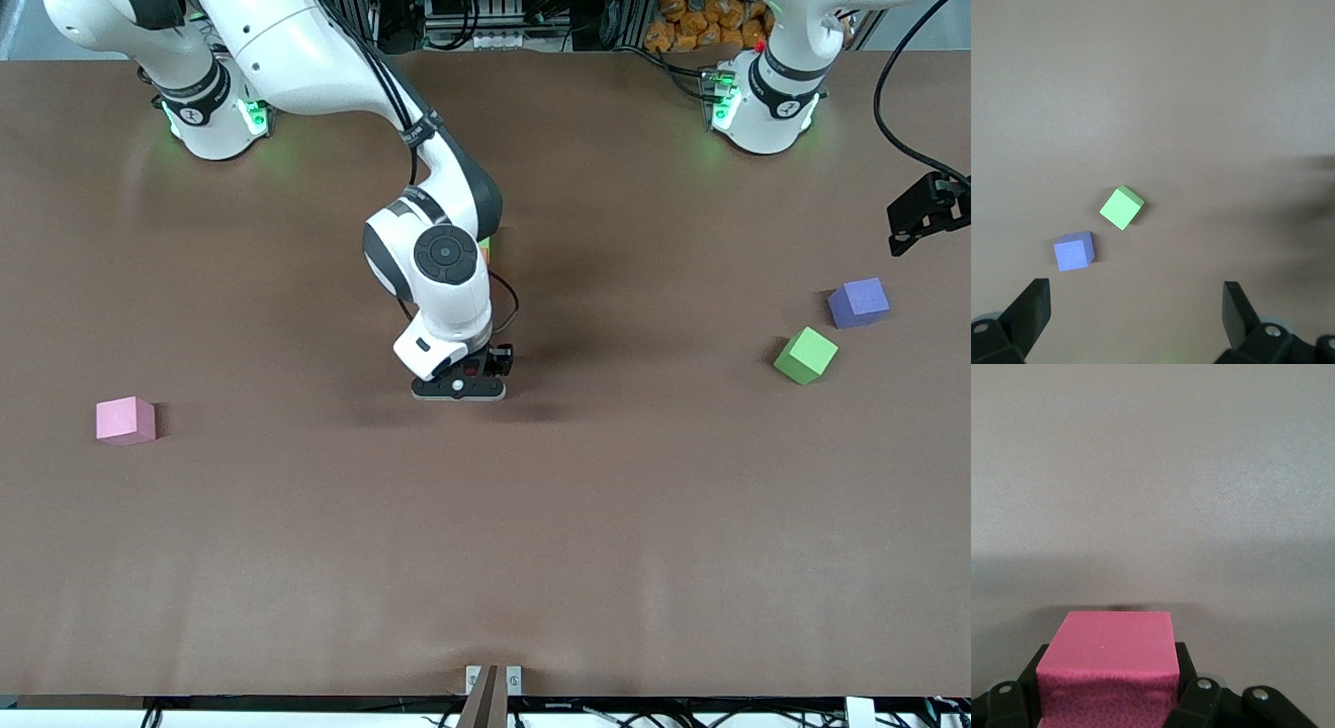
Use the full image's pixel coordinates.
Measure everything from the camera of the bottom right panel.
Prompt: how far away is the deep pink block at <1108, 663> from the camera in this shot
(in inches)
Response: 4.7 inches

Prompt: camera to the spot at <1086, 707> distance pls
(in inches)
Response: 4.6 inches

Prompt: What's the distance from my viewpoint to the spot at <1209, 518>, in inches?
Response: 8.7 inches

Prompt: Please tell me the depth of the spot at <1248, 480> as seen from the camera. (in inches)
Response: 8.7 inches

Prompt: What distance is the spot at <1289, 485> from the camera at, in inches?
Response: 8.8 inches

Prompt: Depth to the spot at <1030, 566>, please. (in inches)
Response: 8.5 inches

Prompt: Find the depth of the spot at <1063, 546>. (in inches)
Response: 8.5 inches

